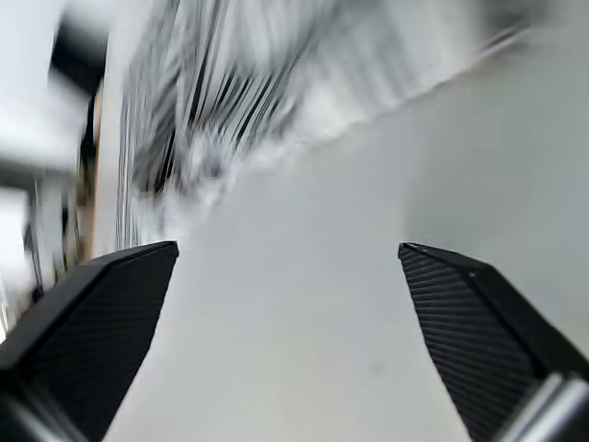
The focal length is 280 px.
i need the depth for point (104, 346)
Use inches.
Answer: About 2.5 inches from the camera.
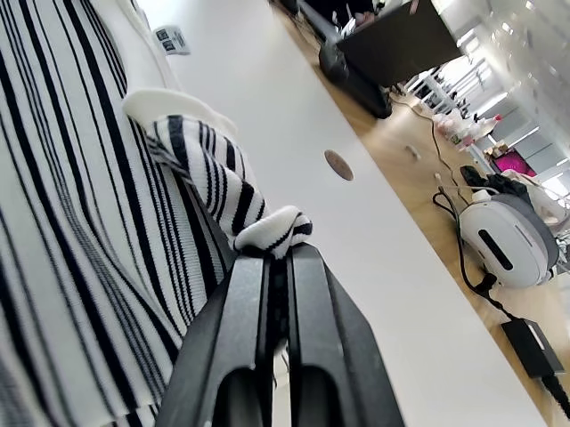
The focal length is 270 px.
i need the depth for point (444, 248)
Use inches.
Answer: About 16.8 inches from the camera.
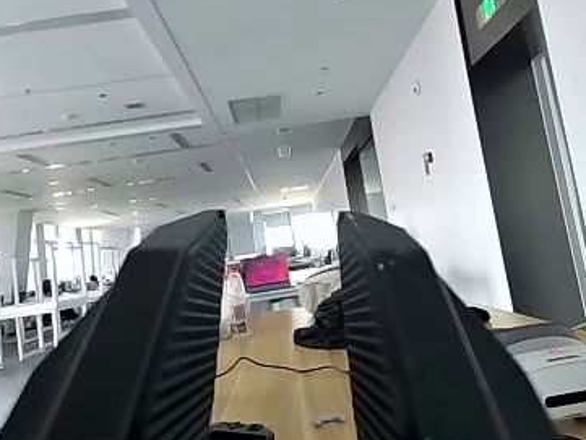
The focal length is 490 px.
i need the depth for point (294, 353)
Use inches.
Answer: About 47.3 inches from the camera.
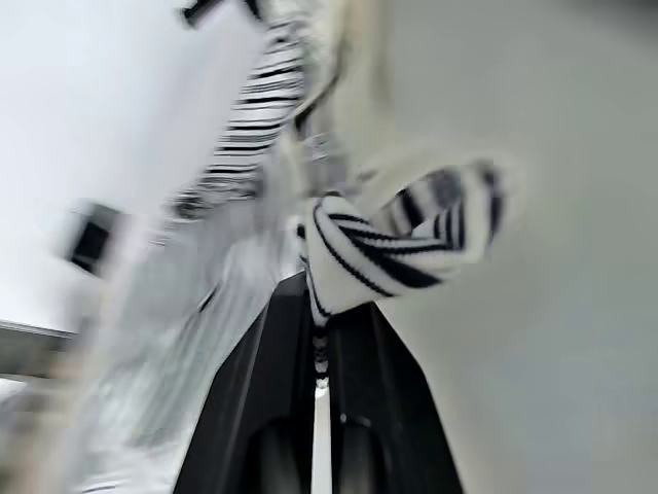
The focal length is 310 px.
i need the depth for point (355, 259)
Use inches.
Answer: About 2.7 inches from the camera.
